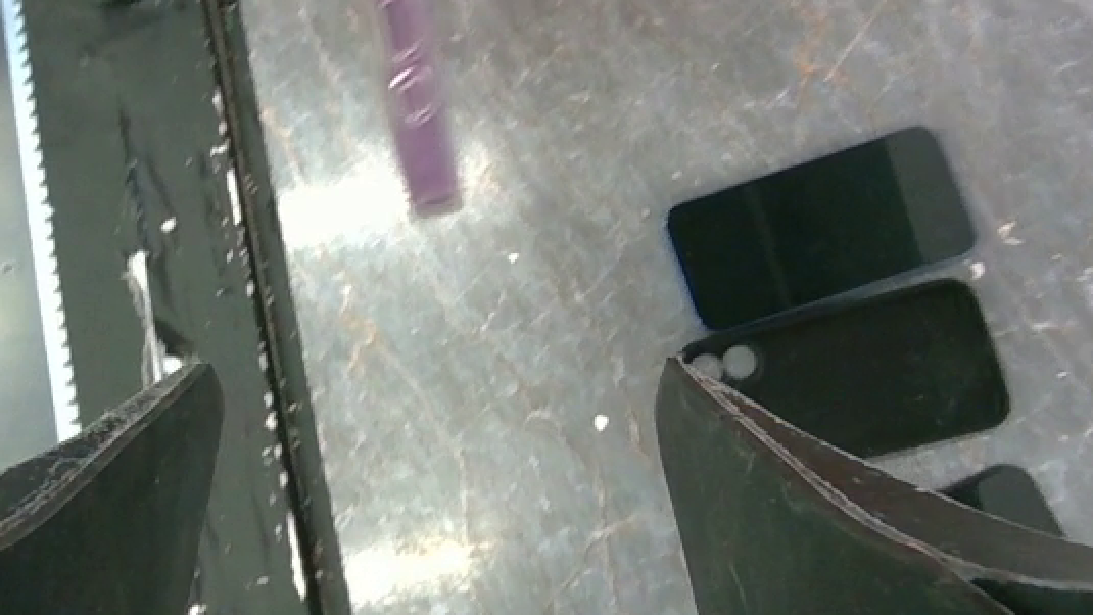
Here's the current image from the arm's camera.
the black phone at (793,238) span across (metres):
0.068
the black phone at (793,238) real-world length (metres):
0.143
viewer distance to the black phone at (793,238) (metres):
0.451
